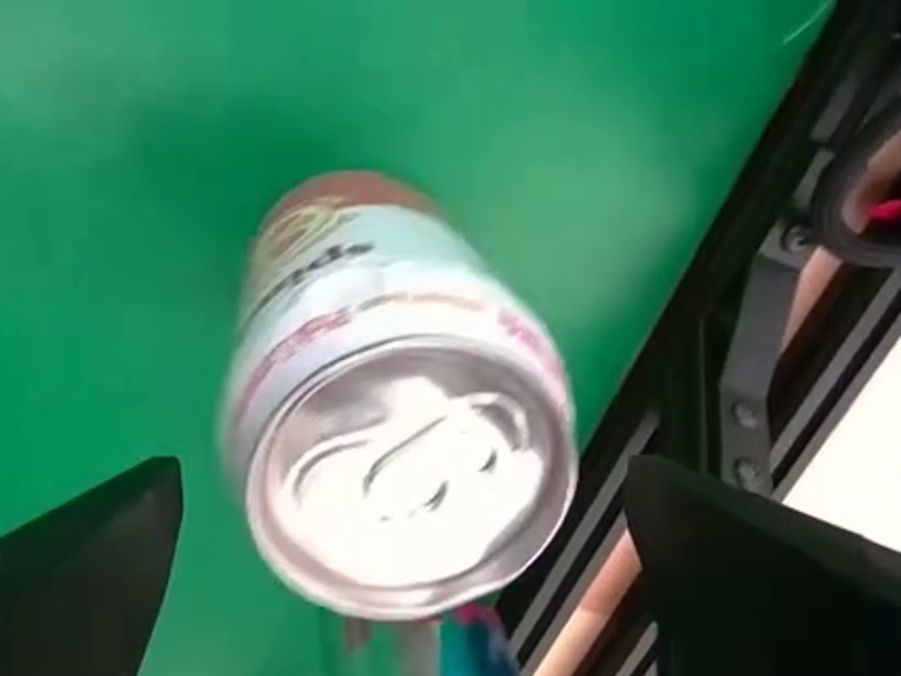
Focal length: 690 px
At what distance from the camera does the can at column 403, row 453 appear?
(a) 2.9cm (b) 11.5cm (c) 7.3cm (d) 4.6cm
b
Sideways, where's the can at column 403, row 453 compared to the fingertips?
0.2cm left.
